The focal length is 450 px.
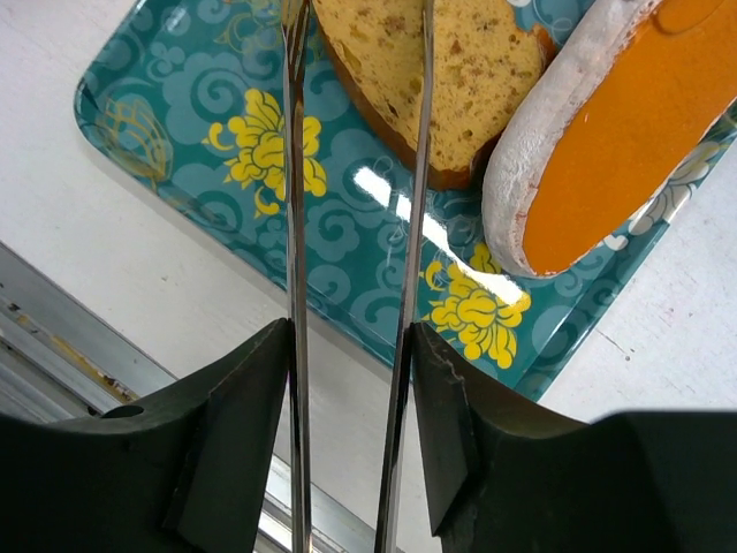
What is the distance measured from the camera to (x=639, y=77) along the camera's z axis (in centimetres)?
17.5

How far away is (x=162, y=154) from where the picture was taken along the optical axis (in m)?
0.22

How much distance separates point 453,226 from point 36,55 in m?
0.22

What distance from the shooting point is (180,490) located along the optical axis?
0.216 ft

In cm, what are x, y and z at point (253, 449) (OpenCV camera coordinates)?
(-2.7, 4.0, 10.7)

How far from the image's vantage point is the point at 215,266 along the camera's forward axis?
0.23 metres

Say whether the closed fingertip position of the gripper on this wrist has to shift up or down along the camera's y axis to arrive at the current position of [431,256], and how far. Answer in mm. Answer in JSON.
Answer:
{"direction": "up", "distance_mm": 30}

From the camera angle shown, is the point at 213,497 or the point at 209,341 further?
the point at 209,341

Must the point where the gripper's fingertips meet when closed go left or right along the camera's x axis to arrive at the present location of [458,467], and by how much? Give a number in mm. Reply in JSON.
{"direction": "right", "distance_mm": 22}

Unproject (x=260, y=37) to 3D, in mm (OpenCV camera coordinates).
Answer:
(-53, -121, 221)

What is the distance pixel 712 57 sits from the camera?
18.3cm

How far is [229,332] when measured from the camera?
0.756ft

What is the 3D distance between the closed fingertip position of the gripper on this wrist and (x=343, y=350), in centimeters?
8.5

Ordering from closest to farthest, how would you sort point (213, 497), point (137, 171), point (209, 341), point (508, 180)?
1. point (213, 497)
2. point (508, 180)
3. point (137, 171)
4. point (209, 341)

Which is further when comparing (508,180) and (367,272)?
(367,272)

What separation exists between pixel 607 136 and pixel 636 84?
0.071 ft

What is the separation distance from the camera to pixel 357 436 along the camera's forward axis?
0.23 metres

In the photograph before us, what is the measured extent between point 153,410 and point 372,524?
7.74 inches

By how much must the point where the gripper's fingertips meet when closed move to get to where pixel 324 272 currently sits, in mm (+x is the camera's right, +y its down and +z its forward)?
(-16, -22, 77)

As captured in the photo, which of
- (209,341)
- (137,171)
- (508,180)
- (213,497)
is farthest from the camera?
(209,341)

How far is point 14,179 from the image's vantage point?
224 mm

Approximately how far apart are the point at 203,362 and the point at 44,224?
0.11 m

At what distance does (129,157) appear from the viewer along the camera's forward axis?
8.46 inches

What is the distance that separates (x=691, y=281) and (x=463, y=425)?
0.23 meters

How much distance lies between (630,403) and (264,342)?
21.0cm

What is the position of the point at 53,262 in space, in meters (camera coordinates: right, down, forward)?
(-0.160, -0.011, 0.226)

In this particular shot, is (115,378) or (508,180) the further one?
(115,378)
